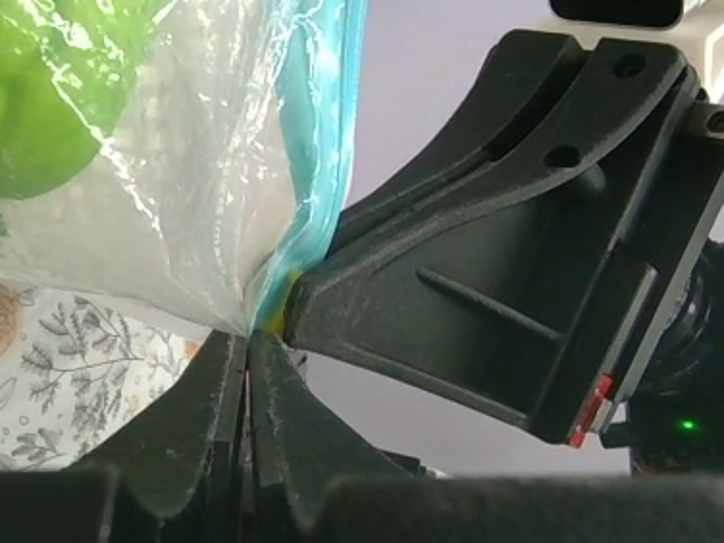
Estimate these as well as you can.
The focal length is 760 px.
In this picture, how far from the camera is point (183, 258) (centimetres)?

About 12.5 cm.

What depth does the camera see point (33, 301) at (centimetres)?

31.6 cm from the camera.

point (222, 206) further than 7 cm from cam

yes

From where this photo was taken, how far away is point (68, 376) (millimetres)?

Depth: 347 mm.

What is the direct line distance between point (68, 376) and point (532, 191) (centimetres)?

I'd say 25.7 cm.

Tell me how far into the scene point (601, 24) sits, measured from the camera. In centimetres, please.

Somewhere near 23.3 cm.

